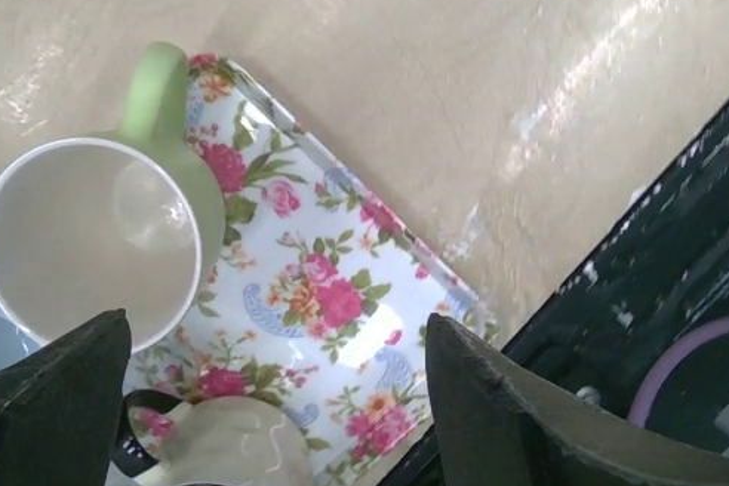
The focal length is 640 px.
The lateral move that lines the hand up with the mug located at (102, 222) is 90 millimetres to the left.
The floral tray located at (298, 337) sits 190 millimetres from the gripper's fingertips.
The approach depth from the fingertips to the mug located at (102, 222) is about 119 millimetres.
